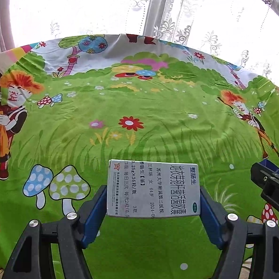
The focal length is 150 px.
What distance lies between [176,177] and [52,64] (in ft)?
1.492

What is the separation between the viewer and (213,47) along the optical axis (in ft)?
1.581

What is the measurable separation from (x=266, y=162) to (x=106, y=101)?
0.930 feet

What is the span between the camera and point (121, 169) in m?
0.097

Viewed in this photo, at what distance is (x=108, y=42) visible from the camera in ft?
1.349

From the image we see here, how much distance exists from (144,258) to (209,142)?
213 mm

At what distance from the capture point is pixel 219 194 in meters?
0.182

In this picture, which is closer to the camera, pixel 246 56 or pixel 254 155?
pixel 254 155

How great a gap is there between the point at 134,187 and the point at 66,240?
0.056 meters

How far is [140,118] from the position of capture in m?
0.255

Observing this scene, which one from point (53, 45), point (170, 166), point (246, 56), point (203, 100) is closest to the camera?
point (170, 166)

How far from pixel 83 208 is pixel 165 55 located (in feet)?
1.634

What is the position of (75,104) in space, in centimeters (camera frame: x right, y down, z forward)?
(-12.6, -7.0, 26.1)

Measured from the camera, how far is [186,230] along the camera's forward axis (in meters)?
0.148

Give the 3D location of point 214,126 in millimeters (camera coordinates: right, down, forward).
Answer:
(153, -28, 269)

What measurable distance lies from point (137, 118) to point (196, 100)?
165 mm

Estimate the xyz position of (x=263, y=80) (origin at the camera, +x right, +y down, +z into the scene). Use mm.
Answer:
(455, -235, 359)

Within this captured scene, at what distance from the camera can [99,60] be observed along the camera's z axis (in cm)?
39.6

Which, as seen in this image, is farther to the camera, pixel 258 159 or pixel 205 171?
pixel 258 159

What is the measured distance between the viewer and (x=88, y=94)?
0.285 meters

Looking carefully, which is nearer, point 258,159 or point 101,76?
point 258,159

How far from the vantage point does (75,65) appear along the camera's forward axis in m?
0.362

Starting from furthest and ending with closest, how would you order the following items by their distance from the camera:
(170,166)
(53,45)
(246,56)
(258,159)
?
(246,56) → (53,45) → (258,159) → (170,166)
